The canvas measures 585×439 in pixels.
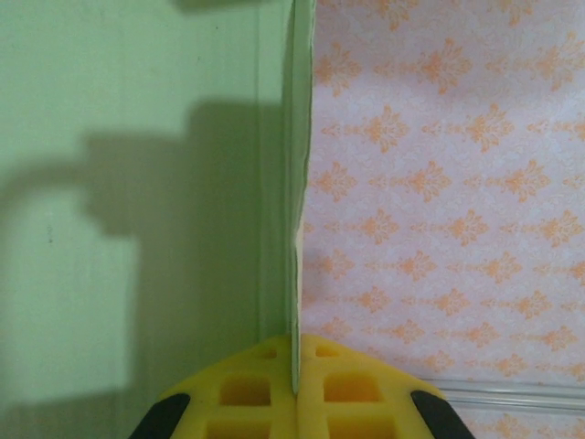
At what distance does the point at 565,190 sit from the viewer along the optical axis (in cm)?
45.9

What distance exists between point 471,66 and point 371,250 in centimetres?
27.4

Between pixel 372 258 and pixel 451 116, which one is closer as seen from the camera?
pixel 451 116

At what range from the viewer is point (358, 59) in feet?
1.336

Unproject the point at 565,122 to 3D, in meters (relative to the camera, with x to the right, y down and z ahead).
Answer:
(0.317, -0.111, 0.417)

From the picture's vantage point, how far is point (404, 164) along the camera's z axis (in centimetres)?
46.5

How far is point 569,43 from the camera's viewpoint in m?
0.377

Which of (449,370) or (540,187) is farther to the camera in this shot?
(449,370)

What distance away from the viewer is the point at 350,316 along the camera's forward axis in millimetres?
615

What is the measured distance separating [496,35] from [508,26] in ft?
0.042

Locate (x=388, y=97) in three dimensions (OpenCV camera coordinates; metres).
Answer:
(0.111, -0.142, 0.425)

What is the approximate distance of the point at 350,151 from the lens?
46.3 cm

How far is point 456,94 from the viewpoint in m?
0.415

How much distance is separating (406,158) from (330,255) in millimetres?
186

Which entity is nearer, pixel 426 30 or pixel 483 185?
pixel 426 30

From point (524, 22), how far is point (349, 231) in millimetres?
318

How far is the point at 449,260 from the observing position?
1.753ft

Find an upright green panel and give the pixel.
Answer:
[137,229]
